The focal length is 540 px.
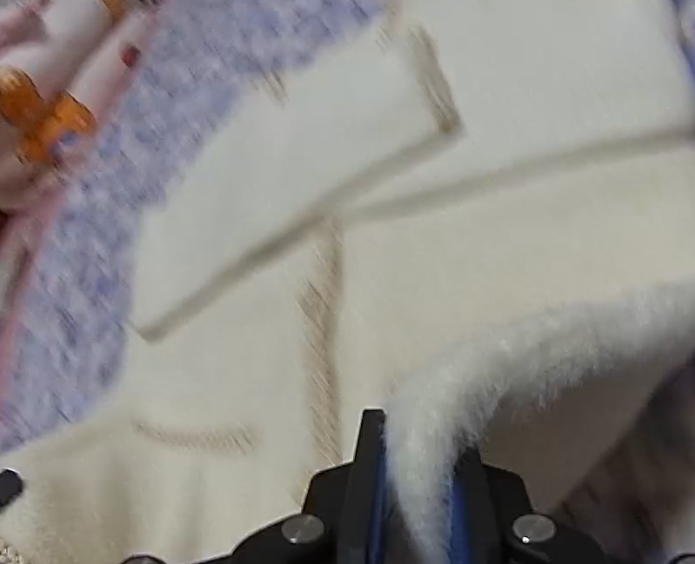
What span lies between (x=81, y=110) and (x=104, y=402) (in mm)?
969

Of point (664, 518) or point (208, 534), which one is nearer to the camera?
point (664, 518)

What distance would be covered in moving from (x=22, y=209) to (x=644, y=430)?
5.472ft

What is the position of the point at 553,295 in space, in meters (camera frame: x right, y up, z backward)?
(0.107, -0.007, -0.263)

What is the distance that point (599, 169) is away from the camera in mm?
277

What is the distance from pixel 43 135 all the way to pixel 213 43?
60.5 centimetres

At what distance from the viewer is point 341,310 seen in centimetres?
35.9

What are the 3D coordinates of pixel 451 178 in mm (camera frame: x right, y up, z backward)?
(69, 69, -348)

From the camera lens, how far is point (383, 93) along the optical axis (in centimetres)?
44.4

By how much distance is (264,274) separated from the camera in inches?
17.19

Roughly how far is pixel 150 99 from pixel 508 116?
867mm

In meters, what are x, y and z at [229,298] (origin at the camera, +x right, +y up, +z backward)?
(-0.103, -0.014, -0.456)

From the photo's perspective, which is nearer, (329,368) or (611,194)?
(611,194)

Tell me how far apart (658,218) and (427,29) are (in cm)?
29.7

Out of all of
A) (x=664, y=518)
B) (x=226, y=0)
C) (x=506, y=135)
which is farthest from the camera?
(x=226, y=0)

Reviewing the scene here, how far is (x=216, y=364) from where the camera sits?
43.3 centimetres

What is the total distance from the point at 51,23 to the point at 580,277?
1451 mm

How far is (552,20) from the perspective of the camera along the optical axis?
35.2 centimetres

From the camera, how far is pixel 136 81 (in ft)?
3.777

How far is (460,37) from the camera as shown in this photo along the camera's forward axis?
1.353 feet

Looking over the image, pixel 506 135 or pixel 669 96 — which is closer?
pixel 669 96

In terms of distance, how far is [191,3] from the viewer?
4.141 ft

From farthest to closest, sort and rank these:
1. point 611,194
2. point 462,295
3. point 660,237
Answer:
point 462,295
point 611,194
point 660,237
